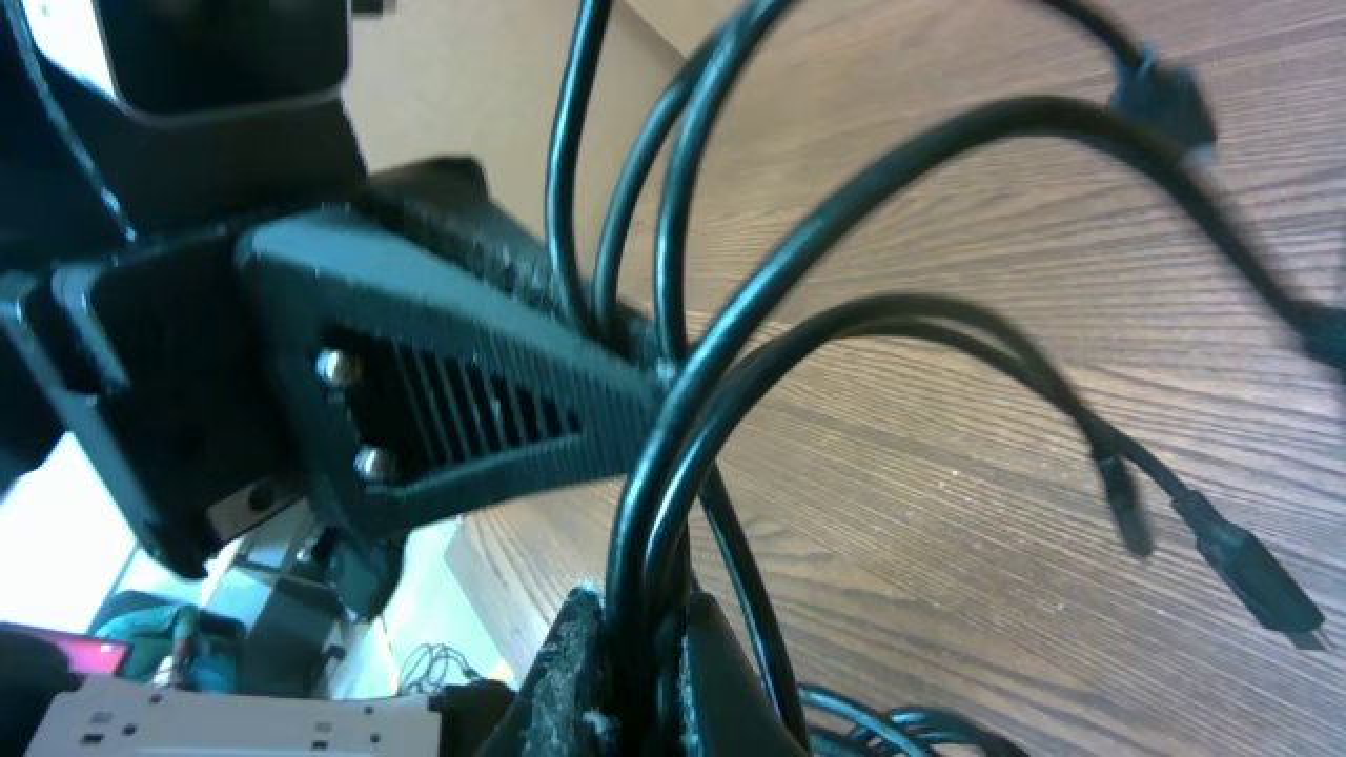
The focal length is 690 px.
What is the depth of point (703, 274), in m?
0.760
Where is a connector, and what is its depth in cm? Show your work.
Location: (1235, 554)
Edges: (1231, 590), (1273, 555)
Span in pixels = sqrt((1273 - 1231)^2 + (590 - 555)^2) = 55 px
Physical span: about 2.2 cm
Distance = focal length * physical span / span in pixels = 690 * 2.2 / 55 = 27.6 cm
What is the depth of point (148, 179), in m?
0.123
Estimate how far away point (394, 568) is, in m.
3.485
